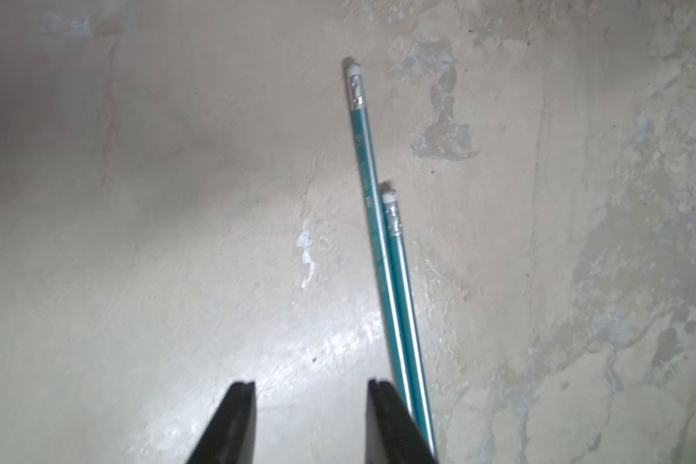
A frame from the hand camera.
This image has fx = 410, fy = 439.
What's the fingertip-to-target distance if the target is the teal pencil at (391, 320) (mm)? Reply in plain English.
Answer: The fingertips are 102 millimeters from the teal pencil at (391, 320).
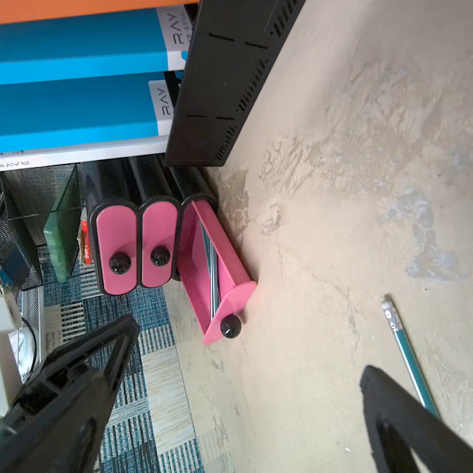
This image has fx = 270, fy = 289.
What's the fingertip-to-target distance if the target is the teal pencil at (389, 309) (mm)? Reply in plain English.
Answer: The fingertips are 147 millimeters from the teal pencil at (389, 309).
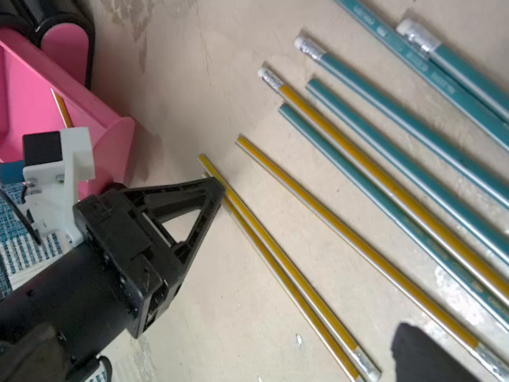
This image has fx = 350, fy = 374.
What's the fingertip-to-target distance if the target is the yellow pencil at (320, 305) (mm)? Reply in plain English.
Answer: The fingertips are 162 millimeters from the yellow pencil at (320, 305).
